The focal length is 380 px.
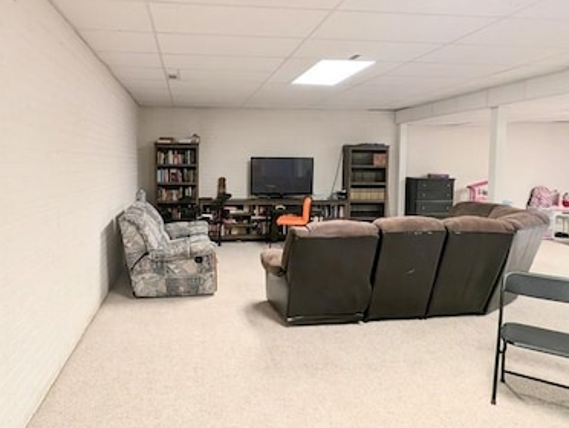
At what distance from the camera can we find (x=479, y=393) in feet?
8.58

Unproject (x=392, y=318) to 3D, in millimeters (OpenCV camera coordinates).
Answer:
(911, 907, 3612)

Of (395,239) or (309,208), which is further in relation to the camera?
(309,208)

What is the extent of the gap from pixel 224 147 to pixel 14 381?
5.32 m

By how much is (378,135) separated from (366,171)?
0.76 metres

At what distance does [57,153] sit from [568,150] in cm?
953

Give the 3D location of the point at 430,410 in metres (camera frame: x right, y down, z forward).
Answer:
(0.80, 1.10, 2.40)

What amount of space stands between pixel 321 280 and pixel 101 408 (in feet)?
5.98

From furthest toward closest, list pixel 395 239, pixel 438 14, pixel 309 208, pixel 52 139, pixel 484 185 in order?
pixel 484 185, pixel 309 208, pixel 395 239, pixel 438 14, pixel 52 139

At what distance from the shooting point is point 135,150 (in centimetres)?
570

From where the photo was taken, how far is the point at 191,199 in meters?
6.25

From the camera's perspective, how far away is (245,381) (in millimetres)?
2497

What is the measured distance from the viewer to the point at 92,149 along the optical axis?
10.2 ft

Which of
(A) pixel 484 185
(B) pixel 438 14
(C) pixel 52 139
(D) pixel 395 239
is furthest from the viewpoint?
(A) pixel 484 185

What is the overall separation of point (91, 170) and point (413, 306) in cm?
307

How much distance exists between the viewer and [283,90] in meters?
4.99

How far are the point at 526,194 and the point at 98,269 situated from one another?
27.5ft

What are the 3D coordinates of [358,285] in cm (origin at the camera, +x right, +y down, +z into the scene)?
(58, 57, 333)

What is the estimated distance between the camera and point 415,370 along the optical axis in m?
2.81

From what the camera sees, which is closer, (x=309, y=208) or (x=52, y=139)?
(x=52, y=139)

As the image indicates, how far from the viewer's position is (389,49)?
3.31 meters

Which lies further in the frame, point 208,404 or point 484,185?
point 484,185

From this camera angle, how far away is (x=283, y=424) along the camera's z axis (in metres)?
2.15
